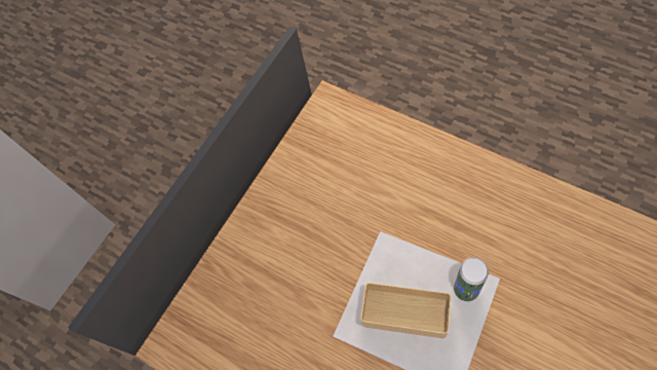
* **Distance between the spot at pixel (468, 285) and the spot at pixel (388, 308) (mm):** 192
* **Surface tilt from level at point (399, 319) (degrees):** 0
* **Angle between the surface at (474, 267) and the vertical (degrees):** 90
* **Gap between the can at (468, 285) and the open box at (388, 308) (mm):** 19
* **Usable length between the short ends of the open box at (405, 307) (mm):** 168
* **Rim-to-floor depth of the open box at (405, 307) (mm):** 50
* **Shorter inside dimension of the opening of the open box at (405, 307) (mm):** 77
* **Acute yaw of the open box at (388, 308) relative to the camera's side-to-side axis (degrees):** 9
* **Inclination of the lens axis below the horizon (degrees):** 64
